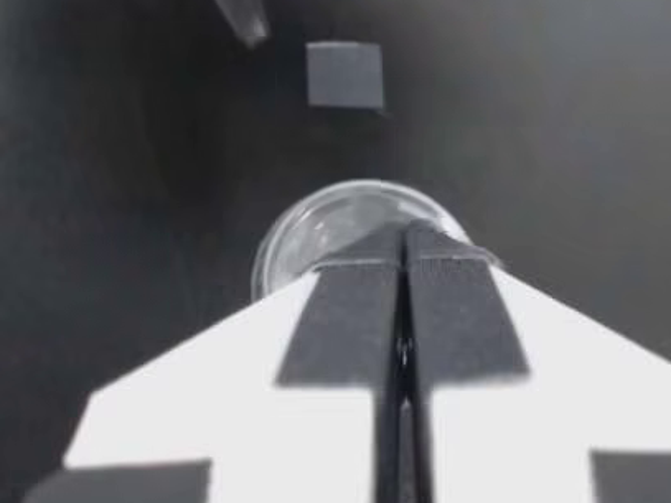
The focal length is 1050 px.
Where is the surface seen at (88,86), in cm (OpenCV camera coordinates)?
(-5.5, -3.7, 23.8)

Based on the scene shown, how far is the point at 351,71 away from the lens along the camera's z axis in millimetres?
249

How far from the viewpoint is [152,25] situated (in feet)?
0.81

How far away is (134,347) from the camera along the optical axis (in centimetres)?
21.8

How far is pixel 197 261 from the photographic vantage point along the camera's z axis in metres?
0.23

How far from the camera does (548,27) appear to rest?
262 mm

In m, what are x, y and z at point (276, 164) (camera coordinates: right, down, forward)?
(-0.013, -0.020, 0.237)

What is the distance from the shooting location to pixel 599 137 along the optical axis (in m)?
0.25

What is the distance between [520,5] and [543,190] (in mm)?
52

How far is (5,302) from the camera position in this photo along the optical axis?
21.8 centimetres

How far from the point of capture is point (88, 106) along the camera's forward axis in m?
0.24

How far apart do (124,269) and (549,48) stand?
0.12 metres

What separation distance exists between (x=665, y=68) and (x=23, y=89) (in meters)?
0.15

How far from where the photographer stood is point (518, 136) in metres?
0.25

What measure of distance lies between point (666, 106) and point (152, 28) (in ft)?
0.42

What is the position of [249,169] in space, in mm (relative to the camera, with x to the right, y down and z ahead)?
(-19, -18, 236)

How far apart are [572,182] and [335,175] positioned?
57mm
